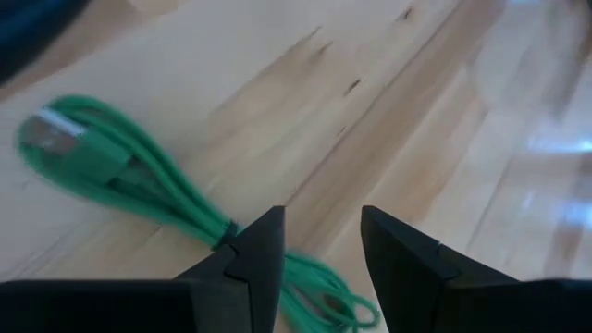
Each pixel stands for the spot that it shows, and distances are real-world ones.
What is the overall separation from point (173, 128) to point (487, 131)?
0.229m

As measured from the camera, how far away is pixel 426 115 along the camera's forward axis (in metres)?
0.201

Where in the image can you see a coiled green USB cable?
[121,171]

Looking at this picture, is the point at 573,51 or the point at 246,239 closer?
the point at 246,239

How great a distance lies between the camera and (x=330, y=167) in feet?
0.526

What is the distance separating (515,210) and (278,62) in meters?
0.227

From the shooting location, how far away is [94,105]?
111 mm

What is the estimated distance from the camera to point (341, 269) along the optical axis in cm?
15.8

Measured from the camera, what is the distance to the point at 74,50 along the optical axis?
0.110 m

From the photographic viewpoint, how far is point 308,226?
0.151 m

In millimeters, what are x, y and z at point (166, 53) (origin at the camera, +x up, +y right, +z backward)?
(49, -56, -126)

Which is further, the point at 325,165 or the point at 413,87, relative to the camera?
the point at 413,87

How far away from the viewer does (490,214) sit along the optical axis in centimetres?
22.5

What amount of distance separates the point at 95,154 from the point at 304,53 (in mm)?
108

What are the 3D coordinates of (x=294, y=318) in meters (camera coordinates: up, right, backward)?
(-0.071, -0.002, -0.141)

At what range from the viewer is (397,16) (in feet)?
0.646

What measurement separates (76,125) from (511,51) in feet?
1.069

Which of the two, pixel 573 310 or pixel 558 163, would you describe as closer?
pixel 573 310
